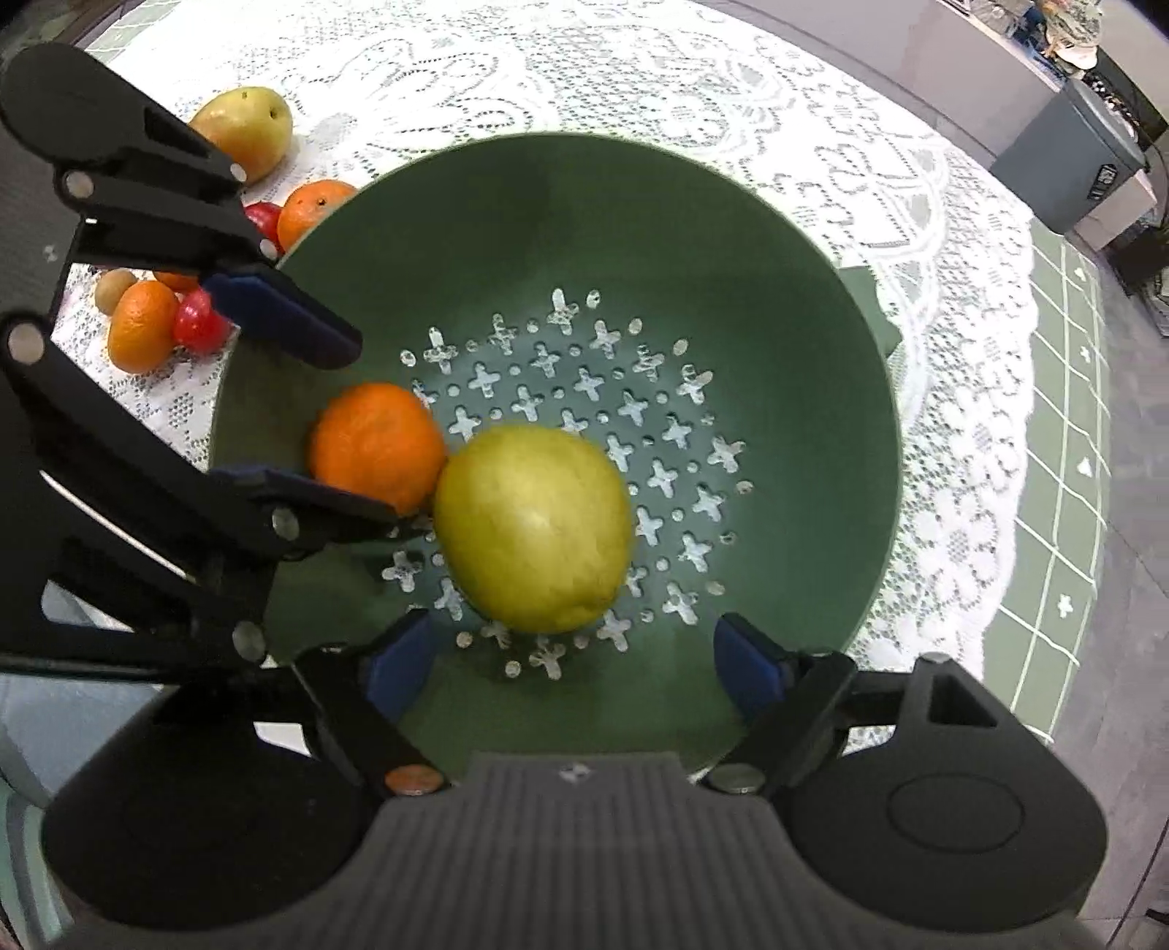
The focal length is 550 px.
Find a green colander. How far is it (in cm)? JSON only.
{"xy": [603, 288], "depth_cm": 21.7}
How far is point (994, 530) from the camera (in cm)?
22.8
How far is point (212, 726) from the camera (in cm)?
5.8
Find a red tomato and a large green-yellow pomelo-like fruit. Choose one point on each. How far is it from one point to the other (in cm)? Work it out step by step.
Red tomato: pixel (201, 328), depth ~ 19.7 cm
Large green-yellow pomelo-like fruit: pixel (533, 522), depth ~ 14.8 cm
Difference across the image ~ 17.7 cm
Depth difference = 19.7 - 14.8 = 4.9 cm
Straight-line distance = sqrt(difference across the image**2 + depth difference**2) = sqrt(17.7**2 + 4.9**2) = 18.4 cm
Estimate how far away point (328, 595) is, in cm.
15.5
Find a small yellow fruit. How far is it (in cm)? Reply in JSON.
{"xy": [245, 123], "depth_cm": 19.4}
